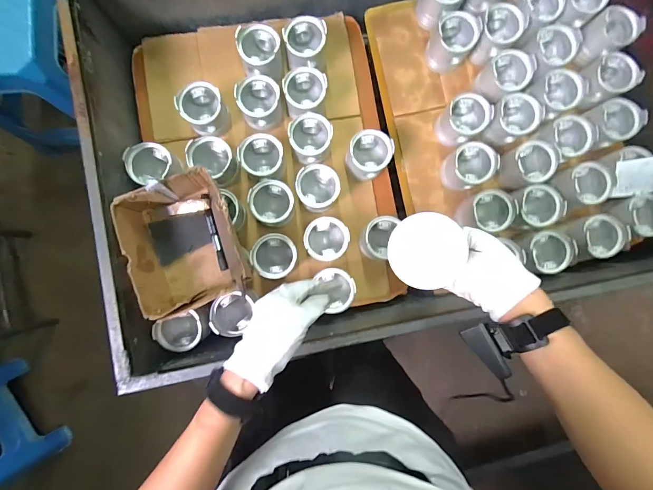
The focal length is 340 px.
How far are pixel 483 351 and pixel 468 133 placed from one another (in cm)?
44.7

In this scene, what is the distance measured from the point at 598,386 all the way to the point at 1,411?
150.3cm

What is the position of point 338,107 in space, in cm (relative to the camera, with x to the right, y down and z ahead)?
(2.7, -30.3, 74.7)

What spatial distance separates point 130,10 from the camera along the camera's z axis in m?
0.69

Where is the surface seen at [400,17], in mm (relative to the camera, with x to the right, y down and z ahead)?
(164, -506, 749)

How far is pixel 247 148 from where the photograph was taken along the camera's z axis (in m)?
0.69

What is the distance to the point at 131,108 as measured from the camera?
72.9 centimetres

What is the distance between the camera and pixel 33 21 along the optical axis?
80.8 centimetres

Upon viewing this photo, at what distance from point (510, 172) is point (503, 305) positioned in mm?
422

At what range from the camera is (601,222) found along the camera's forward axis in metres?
0.66

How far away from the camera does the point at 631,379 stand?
4.172 ft

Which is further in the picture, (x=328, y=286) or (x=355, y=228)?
(x=355, y=228)

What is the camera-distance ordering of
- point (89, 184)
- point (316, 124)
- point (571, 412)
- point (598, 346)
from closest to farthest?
point (571, 412) < point (89, 184) < point (316, 124) < point (598, 346)

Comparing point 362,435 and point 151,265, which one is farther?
point 151,265

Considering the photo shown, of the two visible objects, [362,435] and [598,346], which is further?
[598,346]

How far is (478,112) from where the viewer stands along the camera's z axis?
2.265 feet

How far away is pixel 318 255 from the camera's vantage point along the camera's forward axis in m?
0.65

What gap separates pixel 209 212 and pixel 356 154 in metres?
0.33

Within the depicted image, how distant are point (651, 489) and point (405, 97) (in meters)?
0.71

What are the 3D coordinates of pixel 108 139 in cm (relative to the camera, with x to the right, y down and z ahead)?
(-39.9, -19.2, 61.6)

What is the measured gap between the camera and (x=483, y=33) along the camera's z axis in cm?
67.3

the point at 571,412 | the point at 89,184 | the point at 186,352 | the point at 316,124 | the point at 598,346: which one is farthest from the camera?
the point at 598,346

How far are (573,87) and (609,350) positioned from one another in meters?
1.10
